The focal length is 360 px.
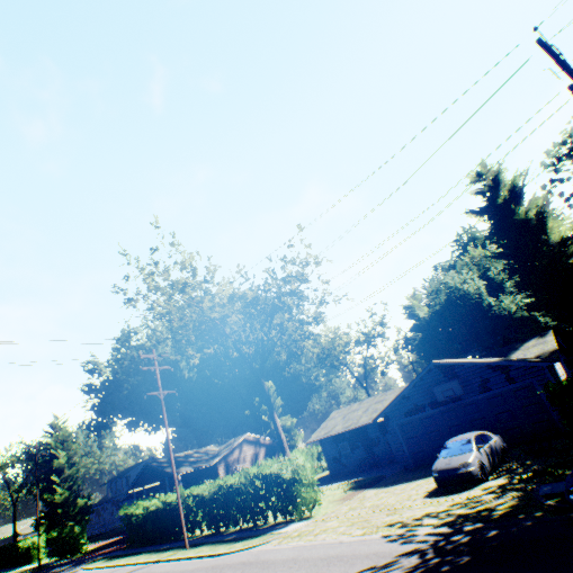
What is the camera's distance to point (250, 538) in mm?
17118

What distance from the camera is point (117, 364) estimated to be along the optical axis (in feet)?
227

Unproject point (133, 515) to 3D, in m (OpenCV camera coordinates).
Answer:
(-12.48, 18.60, 28.00)

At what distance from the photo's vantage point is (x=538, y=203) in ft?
126

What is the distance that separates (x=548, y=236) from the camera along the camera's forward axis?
3659cm

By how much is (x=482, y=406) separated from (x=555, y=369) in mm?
6062

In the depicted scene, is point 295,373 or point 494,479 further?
point 295,373

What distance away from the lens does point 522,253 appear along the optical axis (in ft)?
122

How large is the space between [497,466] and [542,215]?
2852cm

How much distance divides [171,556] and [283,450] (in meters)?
16.9

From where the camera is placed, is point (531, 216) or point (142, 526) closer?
point (142, 526)

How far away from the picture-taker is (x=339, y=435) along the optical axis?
33.6 meters

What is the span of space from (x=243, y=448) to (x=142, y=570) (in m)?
25.7

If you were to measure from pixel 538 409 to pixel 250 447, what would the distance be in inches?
1282

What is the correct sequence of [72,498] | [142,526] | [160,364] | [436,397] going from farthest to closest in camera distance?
[160,364] → [72,498] → [142,526] → [436,397]

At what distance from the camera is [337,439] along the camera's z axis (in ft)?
110

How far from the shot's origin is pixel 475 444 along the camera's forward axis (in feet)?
52.8

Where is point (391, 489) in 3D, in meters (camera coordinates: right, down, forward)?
(5.45, 10.79, 19.26)

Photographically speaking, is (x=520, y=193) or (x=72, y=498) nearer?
(x=520, y=193)

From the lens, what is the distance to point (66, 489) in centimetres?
5053

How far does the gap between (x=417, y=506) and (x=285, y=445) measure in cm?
2224

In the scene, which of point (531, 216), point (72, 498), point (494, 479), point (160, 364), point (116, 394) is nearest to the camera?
point (494, 479)

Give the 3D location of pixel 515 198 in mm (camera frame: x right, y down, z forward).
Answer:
(22878, -8722, 38246)
